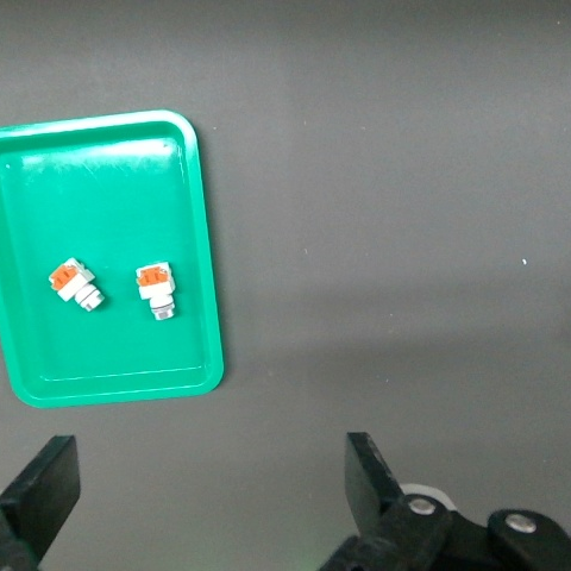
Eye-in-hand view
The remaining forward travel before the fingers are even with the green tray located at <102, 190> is 39.0 cm.
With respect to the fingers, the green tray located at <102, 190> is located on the left.
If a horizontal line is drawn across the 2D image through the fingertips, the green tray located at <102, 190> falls above it.
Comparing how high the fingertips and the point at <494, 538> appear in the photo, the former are higher.
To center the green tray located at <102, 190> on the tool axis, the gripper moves 15.5 cm left and 14.6 cm up.
